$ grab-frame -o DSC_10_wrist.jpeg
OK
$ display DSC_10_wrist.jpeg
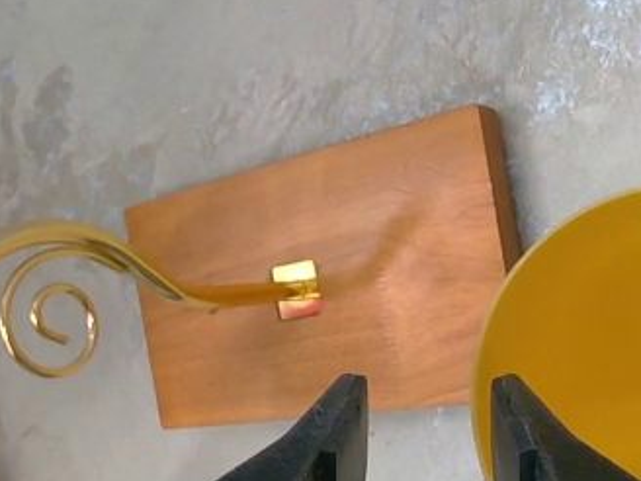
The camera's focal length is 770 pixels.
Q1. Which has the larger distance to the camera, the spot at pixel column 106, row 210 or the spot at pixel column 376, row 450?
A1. the spot at pixel column 106, row 210

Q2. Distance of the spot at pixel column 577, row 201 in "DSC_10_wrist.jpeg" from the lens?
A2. 30.1 centimetres

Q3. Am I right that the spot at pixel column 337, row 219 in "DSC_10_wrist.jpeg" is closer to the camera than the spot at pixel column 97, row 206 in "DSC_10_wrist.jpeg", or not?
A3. yes

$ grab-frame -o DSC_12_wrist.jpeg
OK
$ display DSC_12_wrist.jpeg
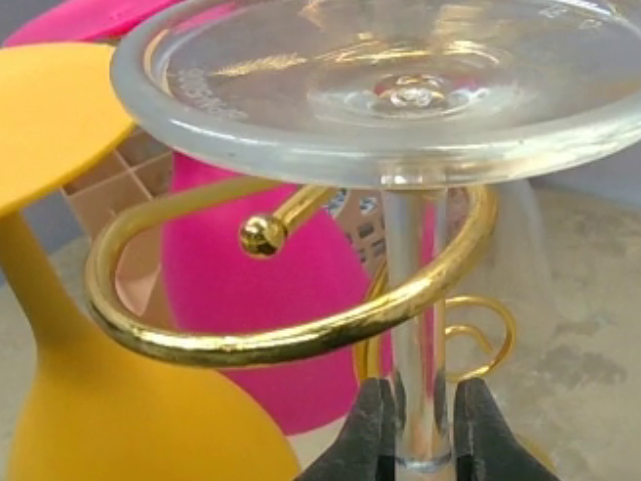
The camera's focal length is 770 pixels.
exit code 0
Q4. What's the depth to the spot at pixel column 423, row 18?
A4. 12.4 centimetres

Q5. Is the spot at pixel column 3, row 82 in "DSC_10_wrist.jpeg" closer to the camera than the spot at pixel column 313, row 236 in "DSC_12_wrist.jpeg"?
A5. no

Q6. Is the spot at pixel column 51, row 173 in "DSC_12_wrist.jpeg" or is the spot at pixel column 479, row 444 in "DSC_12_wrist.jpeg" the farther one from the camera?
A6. the spot at pixel column 51, row 173 in "DSC_12_wrist.jpeg"

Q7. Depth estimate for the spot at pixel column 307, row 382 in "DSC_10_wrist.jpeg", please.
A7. 35.9 centimetres

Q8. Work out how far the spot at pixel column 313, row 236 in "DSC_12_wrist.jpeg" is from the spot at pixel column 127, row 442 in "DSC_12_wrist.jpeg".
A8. 13.3 centimetres

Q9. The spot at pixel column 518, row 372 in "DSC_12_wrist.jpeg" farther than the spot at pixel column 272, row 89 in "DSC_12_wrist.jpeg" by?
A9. 42.4 centimetres

